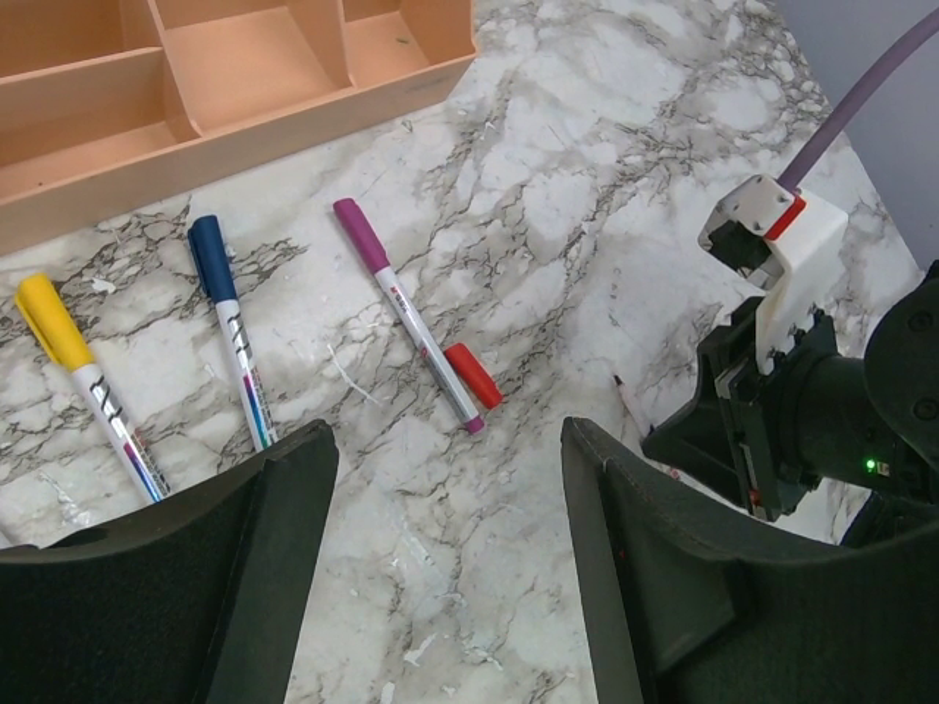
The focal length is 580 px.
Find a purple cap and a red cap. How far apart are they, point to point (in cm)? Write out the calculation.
Purple cap: pixel (346, 209), depth ≈ 29.9 cm
Red cap: pixel (461, 358), depth ≈ 31.2 cm
Offset across the image ≈ 9.8 cm
Depth offset = 31.2 - 29.9 = 1.3 cm
Distance = √(offset across the image² + depth offset²) = √(9.8² + 1.3²) = 9.9 cm
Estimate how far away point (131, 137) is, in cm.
25.5
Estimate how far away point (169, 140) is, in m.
0.26
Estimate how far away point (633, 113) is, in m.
0.43
